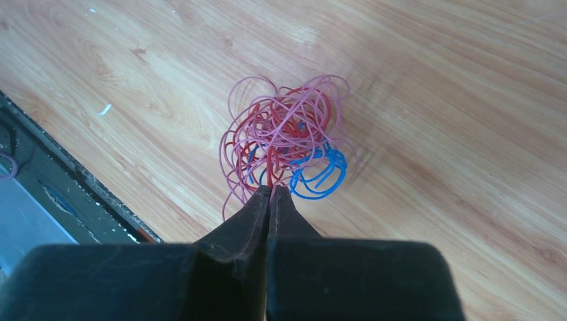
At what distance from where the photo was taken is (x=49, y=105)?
39.5 centimetres

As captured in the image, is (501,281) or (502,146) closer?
(502,146)

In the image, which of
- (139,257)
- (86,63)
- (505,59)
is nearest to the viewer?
(139,257)

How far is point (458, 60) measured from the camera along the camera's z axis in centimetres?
16.5

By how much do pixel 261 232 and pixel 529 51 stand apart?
0.557 feet

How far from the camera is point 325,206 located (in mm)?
236

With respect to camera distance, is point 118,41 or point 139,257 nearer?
point 139,257

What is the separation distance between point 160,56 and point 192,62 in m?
0.040

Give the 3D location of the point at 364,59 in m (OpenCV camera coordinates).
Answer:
(0.056, -0.065, 0.189)

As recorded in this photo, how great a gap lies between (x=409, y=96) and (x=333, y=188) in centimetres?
8.7

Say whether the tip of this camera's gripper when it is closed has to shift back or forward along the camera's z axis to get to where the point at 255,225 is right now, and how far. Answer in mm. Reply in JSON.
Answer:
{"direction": "back", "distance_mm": 58}

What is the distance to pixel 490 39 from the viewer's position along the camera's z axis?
156mm

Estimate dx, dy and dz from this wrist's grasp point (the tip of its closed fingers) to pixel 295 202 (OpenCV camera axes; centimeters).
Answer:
(1.9, 2.0, 10.0)

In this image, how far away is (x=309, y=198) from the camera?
23.3cm

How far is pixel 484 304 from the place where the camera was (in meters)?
0.200

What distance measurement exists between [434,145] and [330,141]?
69 millimetres

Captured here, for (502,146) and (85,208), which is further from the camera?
(85,208)

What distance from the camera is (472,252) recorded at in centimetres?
19.3

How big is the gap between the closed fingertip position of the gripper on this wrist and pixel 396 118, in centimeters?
10.3

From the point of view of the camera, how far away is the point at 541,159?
6.33 inches

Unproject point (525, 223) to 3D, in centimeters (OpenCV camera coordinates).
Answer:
(15.0, 4.0, 17.4)

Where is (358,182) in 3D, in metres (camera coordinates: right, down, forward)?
(0.059, 0.018, 0.217)

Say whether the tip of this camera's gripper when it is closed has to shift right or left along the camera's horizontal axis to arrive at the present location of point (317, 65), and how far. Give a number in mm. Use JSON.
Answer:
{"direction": "right", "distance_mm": 33}

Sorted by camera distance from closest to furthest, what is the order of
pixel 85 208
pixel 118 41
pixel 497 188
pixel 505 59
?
pixel 505 59, pixel 497 188, pixel 118 41, pixel 85 208

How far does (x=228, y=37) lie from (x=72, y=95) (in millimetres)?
258

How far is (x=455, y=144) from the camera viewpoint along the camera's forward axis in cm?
17.9

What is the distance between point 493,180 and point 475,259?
0.059 metres
